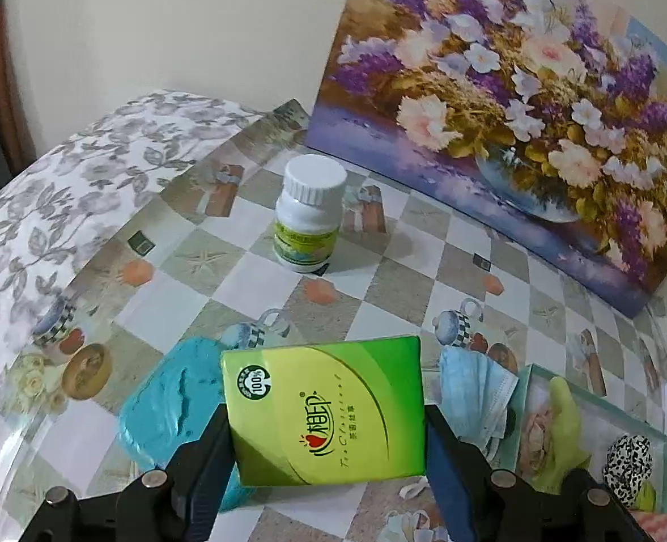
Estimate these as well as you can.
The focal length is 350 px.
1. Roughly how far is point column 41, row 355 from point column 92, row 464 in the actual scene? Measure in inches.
4.1 inches
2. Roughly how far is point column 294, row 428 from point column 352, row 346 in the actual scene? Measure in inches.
1.2 inches
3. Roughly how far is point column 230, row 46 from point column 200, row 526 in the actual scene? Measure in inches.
25.8 inches
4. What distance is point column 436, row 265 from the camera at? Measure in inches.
14.8 inches
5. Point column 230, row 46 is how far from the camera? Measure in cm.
50.3 centimeters
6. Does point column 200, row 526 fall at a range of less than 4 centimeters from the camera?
nope
